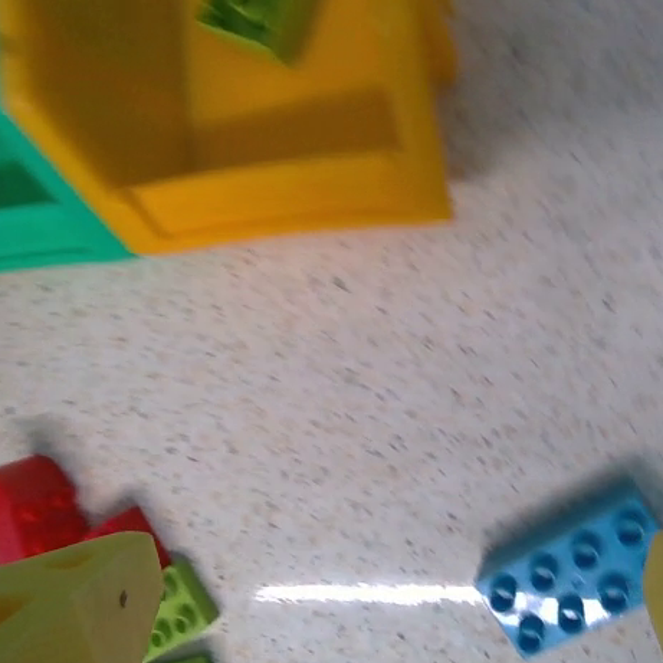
### Poking the blue lego at (567, 578) so it drifts away from the small red plastic brick at (26, 496): right or left side, as the camera sees it?
left

### Suppose the frame gets spun around a half turn. Would the small red plastic brick at (26, 496) then be to the right or left of the blue lego at (567, 578)?
right

### Reading the photo left to right like a line of English text, do you come to the orange-yellow bin at (196, 143) before or after the photo's centre?
before

